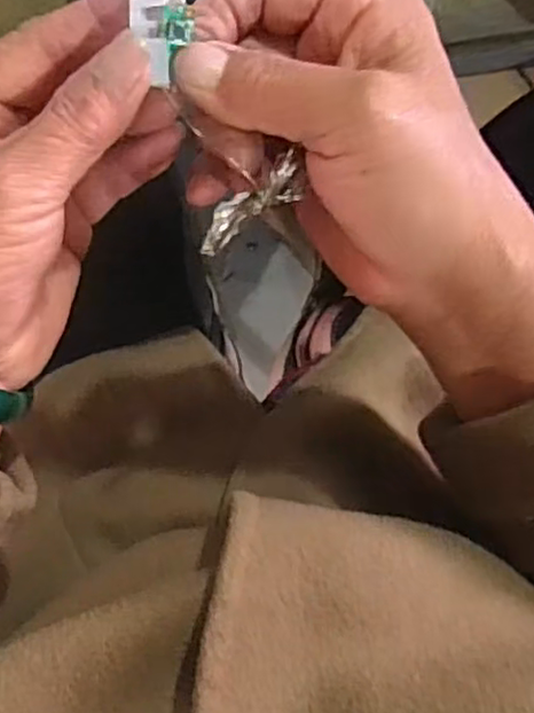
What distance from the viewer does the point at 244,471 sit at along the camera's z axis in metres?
0.332

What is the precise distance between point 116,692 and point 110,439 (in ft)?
0.689

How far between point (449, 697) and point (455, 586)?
6.0cm

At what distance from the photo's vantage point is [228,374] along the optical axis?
0.403m

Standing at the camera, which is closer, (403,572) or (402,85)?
(402,85)

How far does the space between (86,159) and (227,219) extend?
0.153 feet

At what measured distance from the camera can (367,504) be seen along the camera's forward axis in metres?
0.332

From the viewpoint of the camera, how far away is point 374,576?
234 mm

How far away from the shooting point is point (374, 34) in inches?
8.94

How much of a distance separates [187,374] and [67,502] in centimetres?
10.0

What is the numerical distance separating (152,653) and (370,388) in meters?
0.188

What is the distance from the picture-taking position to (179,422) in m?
0.392

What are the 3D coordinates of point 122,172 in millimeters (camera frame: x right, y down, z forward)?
(-52, -63, 257)

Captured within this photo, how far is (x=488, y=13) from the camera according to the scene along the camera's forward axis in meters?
0.325

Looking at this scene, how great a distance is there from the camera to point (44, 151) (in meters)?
0.217

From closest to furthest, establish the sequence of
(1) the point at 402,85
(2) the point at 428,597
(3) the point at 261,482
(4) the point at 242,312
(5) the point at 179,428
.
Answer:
1. (1) the point at 402,85
2. (2) the point at 428,597
3. (3) the point at 261,482
4. (5) the point at 179,428
5. (4) the point at 242,312

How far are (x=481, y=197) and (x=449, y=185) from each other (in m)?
0.011

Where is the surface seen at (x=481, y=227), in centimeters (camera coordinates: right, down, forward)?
(5.9, -3.6, 22.9)

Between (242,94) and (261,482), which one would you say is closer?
(242,94)

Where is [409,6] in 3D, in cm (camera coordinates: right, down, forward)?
(3.9, -10.0, 23.3)

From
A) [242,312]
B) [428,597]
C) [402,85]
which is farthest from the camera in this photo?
[242,312]

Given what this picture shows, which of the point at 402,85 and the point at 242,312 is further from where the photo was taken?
the point at 242,312

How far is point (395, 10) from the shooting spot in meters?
0.230
